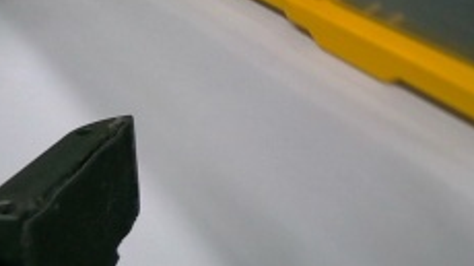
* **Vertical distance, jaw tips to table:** 7.7cm.
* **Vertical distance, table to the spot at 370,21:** 2.5cm.
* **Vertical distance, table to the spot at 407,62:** 2.1cm.
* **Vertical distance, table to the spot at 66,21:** 0.0cm.
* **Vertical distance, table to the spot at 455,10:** 4.6cm.
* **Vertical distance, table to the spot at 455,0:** 5.1cm.
